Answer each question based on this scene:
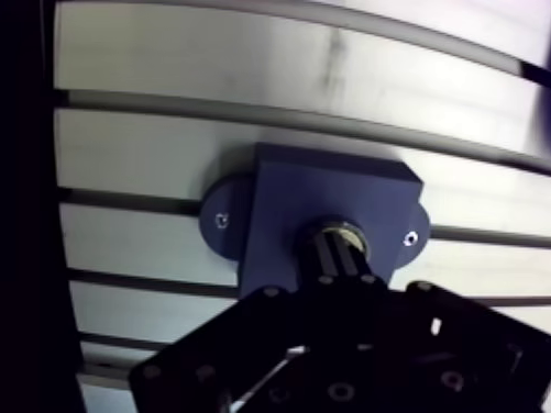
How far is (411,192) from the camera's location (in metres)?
0.18

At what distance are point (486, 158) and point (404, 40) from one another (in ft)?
0.27

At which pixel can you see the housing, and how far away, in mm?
(284, 210), 181 mm

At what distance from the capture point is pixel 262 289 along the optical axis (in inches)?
5.16

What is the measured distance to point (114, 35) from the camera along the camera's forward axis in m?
0.16

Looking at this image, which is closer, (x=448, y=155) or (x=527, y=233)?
(x=448, y=155)

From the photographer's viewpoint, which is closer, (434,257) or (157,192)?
(157,192)

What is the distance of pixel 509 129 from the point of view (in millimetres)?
199

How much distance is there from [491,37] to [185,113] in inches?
6.04

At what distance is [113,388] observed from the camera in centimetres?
24.4

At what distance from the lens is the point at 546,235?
236 mm

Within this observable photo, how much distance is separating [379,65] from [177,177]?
0.352 ft

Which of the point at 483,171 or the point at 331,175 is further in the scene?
the point at 483,171

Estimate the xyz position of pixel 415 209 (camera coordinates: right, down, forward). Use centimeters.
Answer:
(6.9, 0.1, 20.0)

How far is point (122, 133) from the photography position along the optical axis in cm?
18.3

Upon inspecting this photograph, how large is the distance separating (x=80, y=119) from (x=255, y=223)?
0.09 m

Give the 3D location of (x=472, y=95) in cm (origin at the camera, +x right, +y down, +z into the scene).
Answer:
(9.9, -5.5, 18.9)

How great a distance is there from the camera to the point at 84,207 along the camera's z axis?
198 mm
